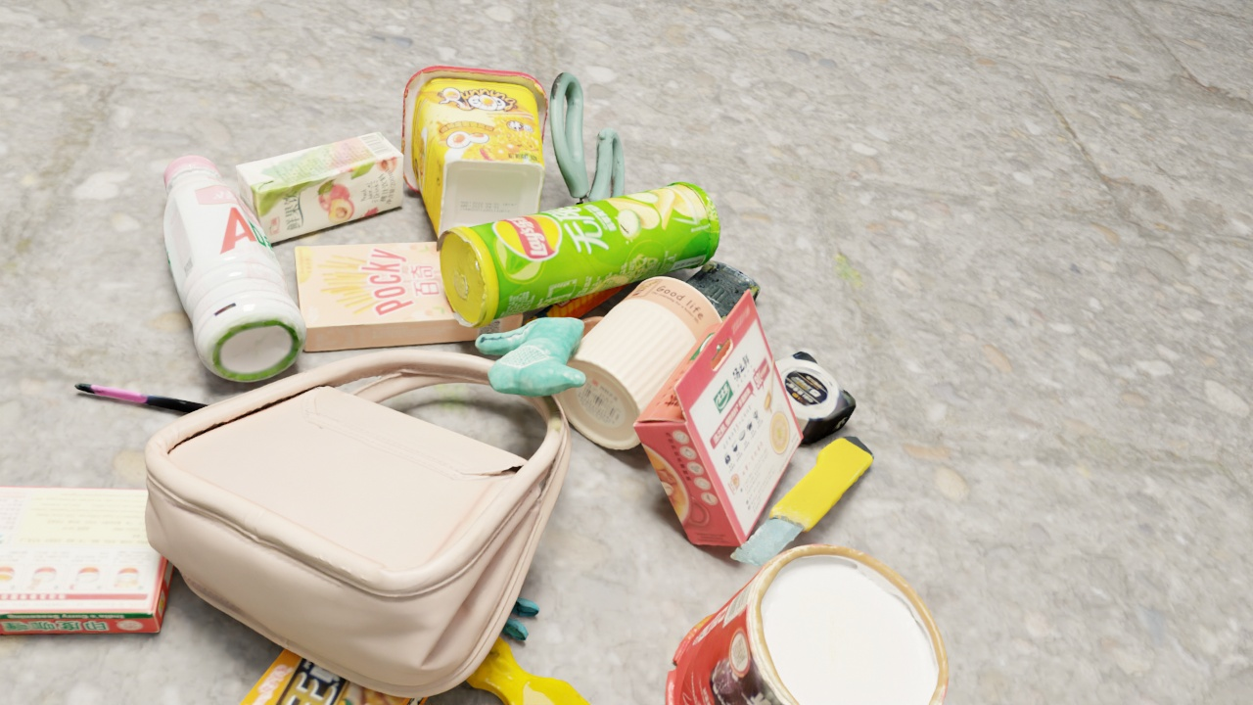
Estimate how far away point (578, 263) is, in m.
0.64
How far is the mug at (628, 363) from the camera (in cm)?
64.6
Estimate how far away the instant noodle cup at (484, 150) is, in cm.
71.1
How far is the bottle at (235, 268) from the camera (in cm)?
62.8
